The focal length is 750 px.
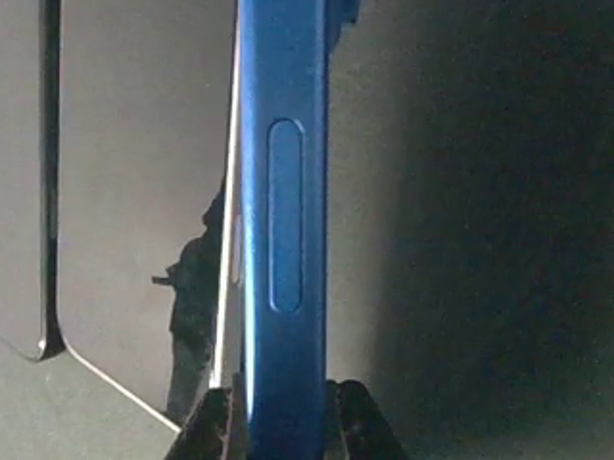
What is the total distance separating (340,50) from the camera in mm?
144

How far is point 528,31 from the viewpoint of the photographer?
0.395 ft

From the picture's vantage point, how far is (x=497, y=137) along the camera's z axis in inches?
5.01

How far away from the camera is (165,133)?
6.89 inches

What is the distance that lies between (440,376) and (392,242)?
0.026m

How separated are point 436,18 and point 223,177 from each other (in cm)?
5.8

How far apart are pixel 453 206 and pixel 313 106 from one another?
0.240 feet

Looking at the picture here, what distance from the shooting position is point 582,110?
11.7 centimetres

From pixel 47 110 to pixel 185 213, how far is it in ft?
0.214

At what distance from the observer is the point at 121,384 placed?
0.204 metres

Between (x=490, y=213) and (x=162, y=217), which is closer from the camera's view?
(x=490, y=213)

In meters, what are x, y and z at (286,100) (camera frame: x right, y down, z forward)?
(-0.002, -0.012, 0.066)

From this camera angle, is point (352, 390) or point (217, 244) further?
point (217, 244)

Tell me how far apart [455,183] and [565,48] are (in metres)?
0.030

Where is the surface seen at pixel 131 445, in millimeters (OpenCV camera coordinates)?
(-50, 61, 216)

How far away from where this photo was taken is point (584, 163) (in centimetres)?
11.8

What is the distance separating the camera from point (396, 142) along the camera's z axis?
140 millimetres

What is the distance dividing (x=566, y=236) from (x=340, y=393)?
0.175ft

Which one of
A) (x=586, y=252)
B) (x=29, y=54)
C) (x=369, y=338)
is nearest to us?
(x=586, y=252)

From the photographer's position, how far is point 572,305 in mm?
124

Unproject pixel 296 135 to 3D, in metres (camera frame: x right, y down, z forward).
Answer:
(-0.001, -0.009, 0.067)

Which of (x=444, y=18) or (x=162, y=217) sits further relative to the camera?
(x=162, y=217)

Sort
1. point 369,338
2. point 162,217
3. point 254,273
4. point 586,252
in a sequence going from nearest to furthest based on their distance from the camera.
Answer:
1. point 254,273
2. point 586,252
3. point 369,338
4. point 162,217
